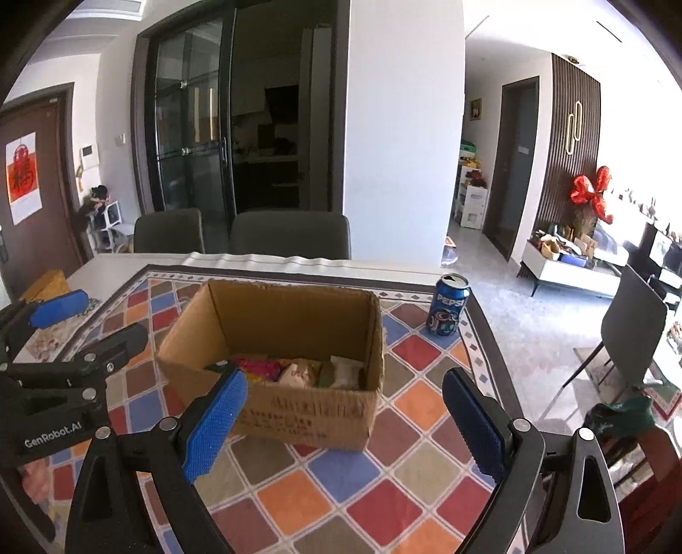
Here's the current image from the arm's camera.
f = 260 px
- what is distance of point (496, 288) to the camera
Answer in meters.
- 2.015 m
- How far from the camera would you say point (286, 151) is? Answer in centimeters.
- 290.9 cm
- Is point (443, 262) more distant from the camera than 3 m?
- No
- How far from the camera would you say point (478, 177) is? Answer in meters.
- 3.036 m
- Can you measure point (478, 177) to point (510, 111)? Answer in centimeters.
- 110.3 cm
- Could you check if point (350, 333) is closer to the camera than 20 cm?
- No
